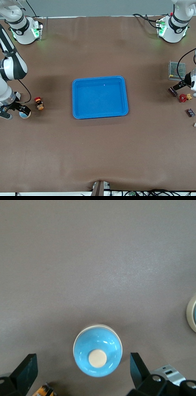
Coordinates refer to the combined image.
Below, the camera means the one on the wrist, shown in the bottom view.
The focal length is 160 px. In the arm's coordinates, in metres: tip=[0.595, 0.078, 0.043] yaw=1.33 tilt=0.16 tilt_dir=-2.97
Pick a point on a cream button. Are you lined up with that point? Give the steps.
Cream button: pixel (97, 357)
Spot straight below the gripper: (85, 351)
Gap right in the picture ≈ 0.015 m
Gap up in the picture ≈ -0.005 m
Picture right, in the arm's axes = (cos(yaw), sin(yaw)) = (cos(1.33), sin(1.33)) = (0.238, 0.971)
Picture up, in the arm's axes = (-sin(yaw), cos(yaw)) = (-0.971, 0.238)
Move = gap right × picture right + gap up × picture up = 0.015 × (0.238, 0.971) + (-0.005) × (-0.971, 0.238) = (0.008, 0.013) m
New position = tip + move = (0.595, 0.078) + (0.008, 0.013) = (0.603, 0.091) m
Distance to move = √(0.008² + 0.013²) = 0.015 m
Lined up (within 0.02 m)? 0.015 < 0.02, so yes
